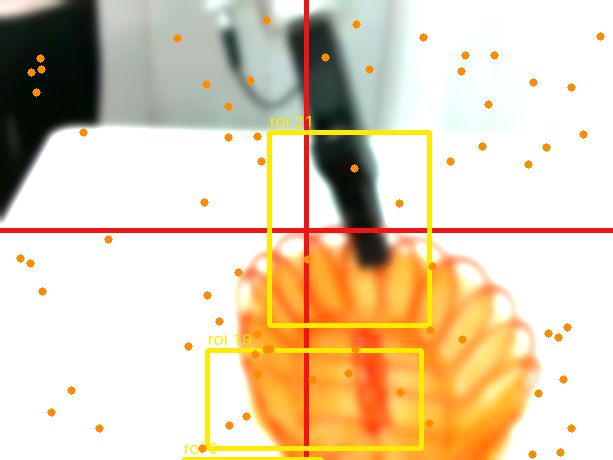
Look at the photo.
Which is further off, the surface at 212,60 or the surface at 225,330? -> the surface at 212,60
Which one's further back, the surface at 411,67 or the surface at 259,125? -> the surface at 259,125
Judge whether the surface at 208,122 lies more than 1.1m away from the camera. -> yes
